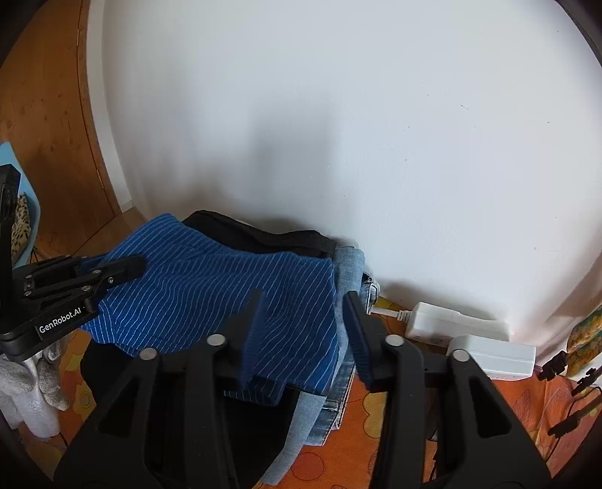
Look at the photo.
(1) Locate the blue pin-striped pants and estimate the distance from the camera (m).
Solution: [211, 286], 0.152m
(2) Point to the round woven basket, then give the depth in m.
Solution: not in view
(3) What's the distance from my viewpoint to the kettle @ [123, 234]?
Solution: kettle not visible
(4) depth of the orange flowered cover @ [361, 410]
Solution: roughly 0.154m
